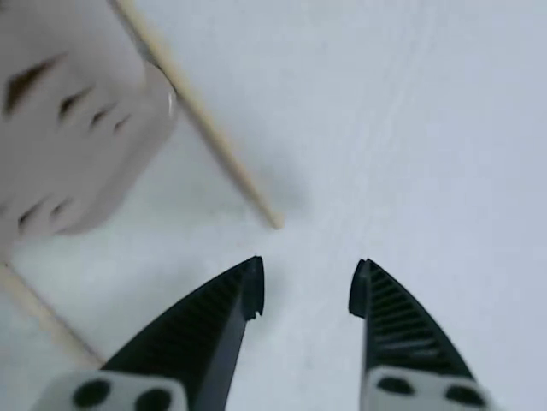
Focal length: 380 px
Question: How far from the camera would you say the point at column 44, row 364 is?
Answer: 15.5 cm

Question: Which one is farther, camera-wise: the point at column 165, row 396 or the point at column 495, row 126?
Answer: the point at column 495, row 126

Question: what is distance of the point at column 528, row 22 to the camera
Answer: 16.5 cm

